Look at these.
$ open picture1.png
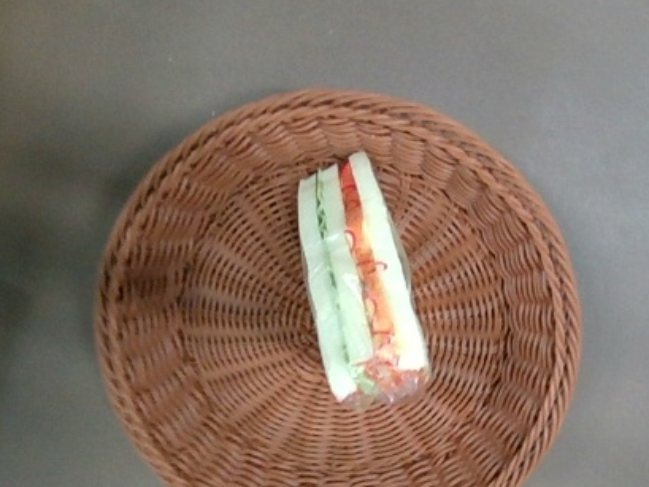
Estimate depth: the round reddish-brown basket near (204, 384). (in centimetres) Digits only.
43.2
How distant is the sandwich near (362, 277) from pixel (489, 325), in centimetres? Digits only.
12.5
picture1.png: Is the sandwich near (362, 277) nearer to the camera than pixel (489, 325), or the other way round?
sandwich near (362, 277)
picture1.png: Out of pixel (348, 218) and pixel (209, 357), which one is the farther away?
pixel (209, 357)
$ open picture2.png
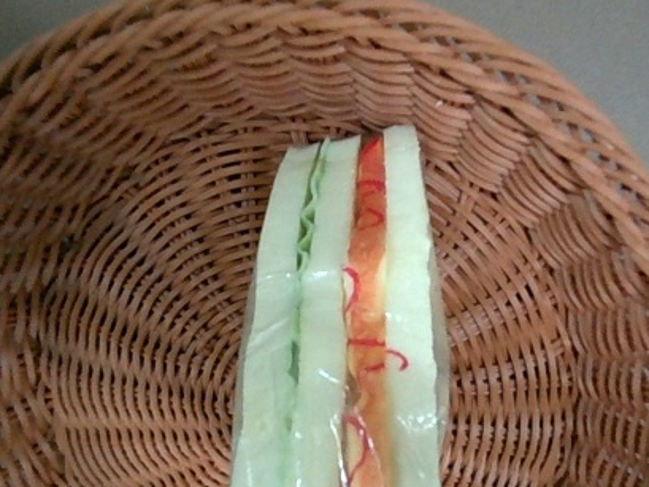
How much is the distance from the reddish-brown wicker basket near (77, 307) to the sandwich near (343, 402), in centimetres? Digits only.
15.0
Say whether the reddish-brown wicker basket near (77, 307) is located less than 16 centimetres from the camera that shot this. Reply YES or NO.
NO
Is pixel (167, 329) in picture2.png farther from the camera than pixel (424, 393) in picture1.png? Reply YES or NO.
NO
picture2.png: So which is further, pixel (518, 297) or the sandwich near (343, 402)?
pixel (518, 297)
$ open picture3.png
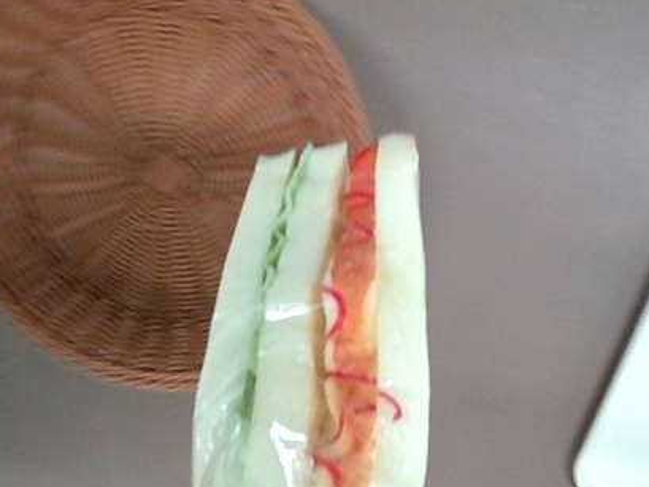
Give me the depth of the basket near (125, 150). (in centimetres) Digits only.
45.8
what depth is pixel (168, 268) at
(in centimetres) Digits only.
47.2
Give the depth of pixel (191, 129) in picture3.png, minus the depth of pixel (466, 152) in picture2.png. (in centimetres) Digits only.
23.8
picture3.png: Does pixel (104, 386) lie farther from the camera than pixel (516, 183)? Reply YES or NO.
YES
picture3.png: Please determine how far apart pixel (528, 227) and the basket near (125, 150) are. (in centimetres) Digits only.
29.3
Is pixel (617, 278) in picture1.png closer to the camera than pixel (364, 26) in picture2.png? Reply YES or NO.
NO
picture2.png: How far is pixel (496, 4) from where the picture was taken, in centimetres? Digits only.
22.6
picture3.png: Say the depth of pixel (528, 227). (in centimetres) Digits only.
44.0
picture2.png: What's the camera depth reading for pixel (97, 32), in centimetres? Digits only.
19.7
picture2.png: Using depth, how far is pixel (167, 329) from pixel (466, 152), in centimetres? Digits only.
13.3
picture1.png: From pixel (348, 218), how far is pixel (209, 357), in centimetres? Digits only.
15.5
